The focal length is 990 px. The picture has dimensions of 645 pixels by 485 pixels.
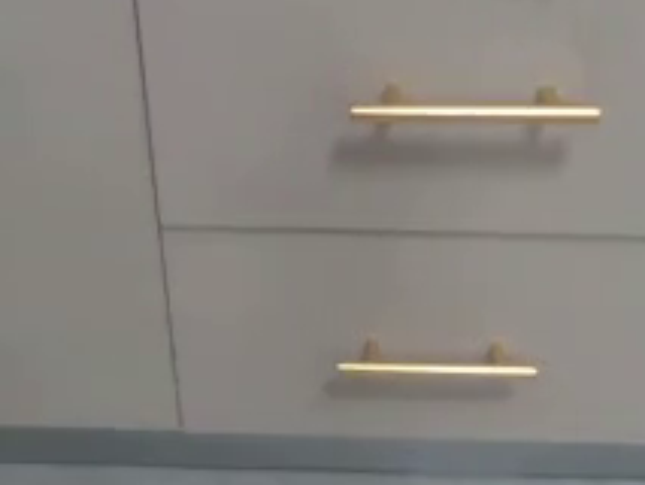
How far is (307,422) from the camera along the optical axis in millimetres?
860

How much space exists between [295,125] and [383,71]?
0.068 meters

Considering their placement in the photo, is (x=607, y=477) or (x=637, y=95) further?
(x=607, y=477)

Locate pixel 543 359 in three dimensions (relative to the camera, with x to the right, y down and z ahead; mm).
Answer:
(176, 94, 800)

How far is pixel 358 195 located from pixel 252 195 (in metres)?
0.073

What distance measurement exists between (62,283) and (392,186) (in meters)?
0.263

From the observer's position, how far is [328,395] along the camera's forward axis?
0.836 metres

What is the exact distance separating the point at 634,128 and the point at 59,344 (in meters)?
0.461

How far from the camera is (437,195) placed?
0.695 metres

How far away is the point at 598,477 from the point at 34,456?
1.622 ft

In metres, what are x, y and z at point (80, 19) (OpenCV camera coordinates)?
(-0.148, -0.135, 0.614)

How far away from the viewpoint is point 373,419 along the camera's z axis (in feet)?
2.846

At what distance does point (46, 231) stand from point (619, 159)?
40.1 cm

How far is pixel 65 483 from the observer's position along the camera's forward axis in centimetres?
84.2

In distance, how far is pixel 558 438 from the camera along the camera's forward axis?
872 mm

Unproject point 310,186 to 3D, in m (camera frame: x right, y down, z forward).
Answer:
(-0.009, -0.037, 0.689)

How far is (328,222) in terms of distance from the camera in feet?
2.331

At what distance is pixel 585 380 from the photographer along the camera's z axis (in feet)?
2.686

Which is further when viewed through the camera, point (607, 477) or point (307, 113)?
point (607, 477)

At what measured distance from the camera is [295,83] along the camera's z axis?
2.097 feet
